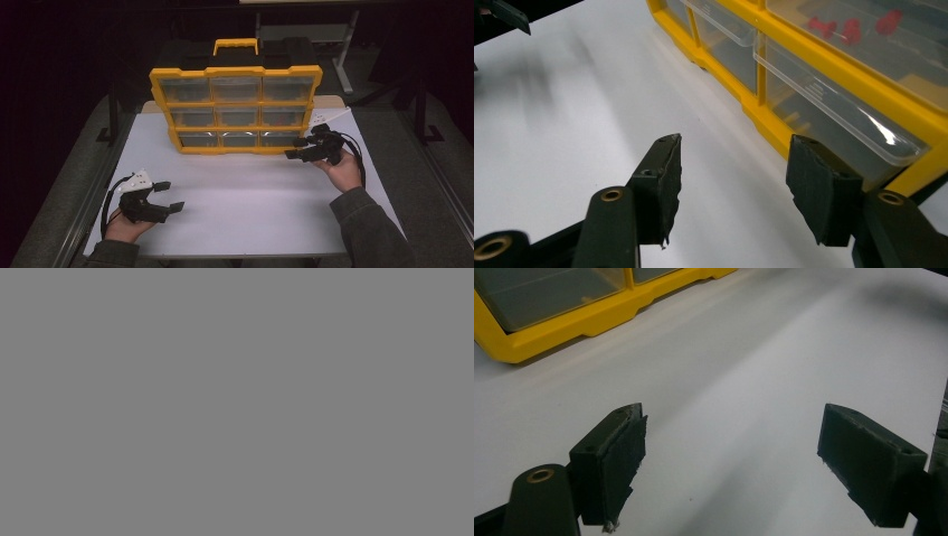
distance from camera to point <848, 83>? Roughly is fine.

about 12 cm

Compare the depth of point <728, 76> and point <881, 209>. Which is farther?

point <728, 76>

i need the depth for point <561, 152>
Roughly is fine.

about 28 cm

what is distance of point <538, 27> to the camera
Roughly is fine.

about 47 cm

